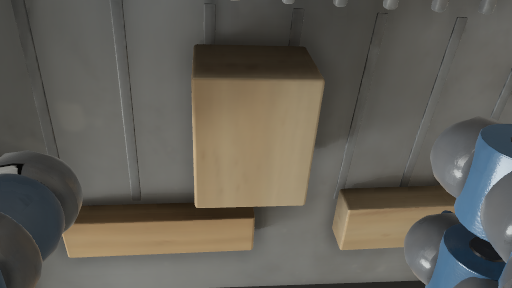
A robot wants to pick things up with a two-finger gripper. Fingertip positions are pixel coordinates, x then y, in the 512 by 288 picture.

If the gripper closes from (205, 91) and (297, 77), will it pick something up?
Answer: No

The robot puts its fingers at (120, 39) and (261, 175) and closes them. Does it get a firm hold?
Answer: No

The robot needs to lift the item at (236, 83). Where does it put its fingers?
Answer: [[161, 116], [331, 115]]

